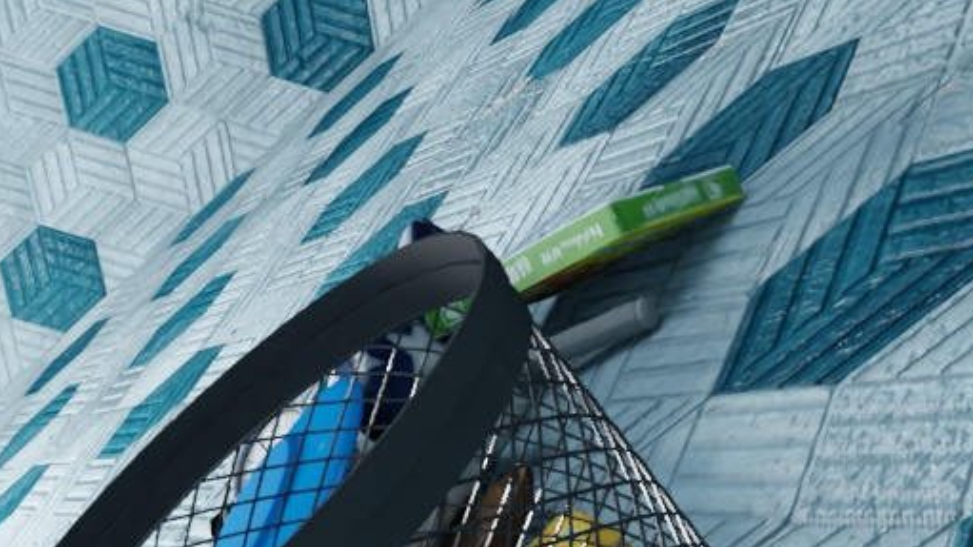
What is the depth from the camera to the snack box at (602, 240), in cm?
110.2
